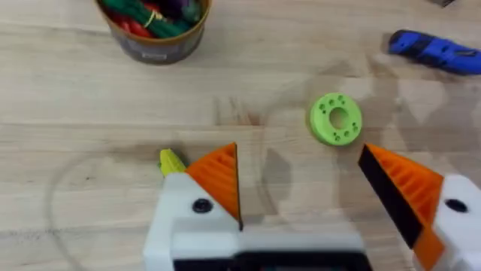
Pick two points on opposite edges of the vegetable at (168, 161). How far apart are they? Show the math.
True span: about 3.0 cm
Edges: (159, 164), (180, 158)
Apparent span = sqrt((180 - 159)^2 + (164 - 158)^2) = 22 px
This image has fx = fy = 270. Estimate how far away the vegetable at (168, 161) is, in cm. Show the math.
Depth = focal length * true span / apparent span = 270 * 3.0 / 22 = 36.8 cm
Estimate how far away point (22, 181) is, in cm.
35.5
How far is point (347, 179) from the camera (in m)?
0.462
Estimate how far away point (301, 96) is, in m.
0.460
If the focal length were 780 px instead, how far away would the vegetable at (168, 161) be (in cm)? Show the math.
Depth = focal length * true span / apparent span = 780 * 3.0 / 22 = 106.4 cm
